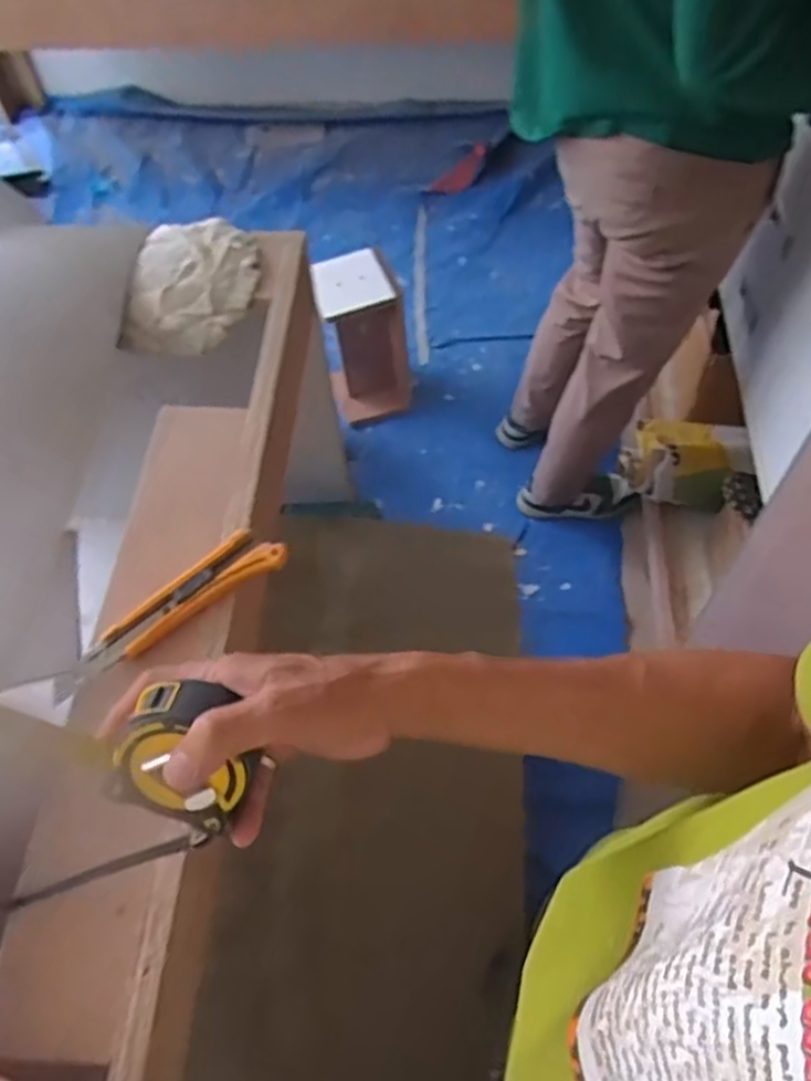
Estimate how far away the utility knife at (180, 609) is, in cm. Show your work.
Opposite edges: (53, 688), (280, 542)
Real size across the line of sight: about 18.5 cm
Apparent size = sqrt((280 - 53)^2 + (688 - 542)^2) = 270 px
Focal length: about 770 px
Depth = focal length * real size / apparent size = 770 * 18.5 / 270 = 52.8 cm
